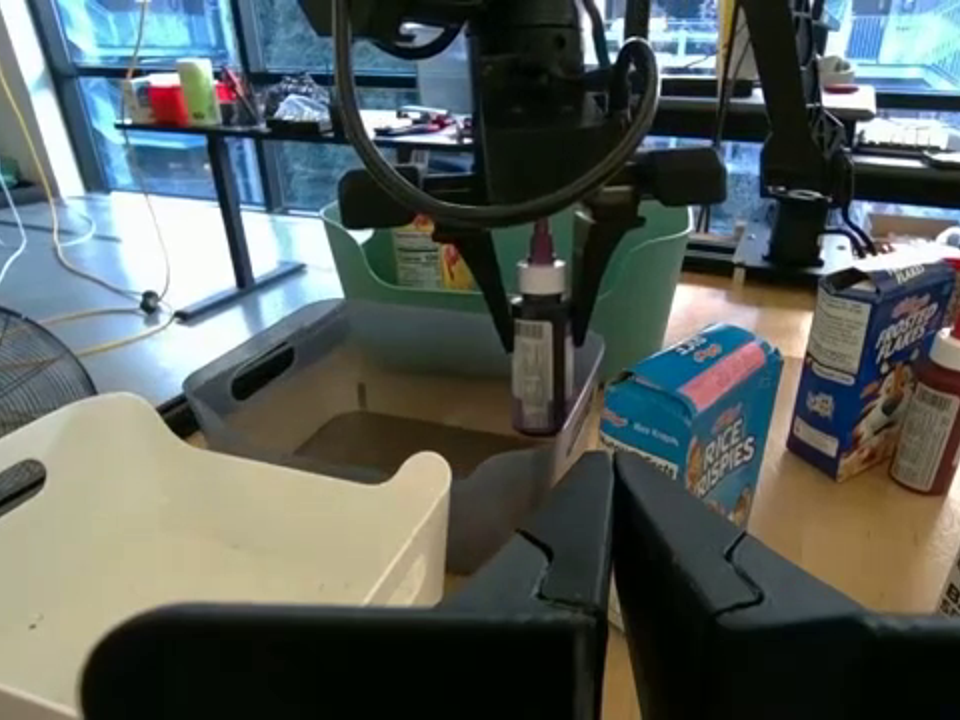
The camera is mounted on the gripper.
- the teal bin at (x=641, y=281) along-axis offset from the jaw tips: 336 mm.
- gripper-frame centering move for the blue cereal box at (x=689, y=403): Right: 39 mm, then down: 34 mm.
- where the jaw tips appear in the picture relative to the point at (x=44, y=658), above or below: Above.
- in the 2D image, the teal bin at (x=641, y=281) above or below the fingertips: Above.
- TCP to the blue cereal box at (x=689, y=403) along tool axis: 113 mm.
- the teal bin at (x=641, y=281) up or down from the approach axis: Down.
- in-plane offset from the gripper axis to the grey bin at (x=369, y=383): Left: 136 mm, then down: 111 mm.
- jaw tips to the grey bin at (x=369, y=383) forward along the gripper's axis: 329 mm.
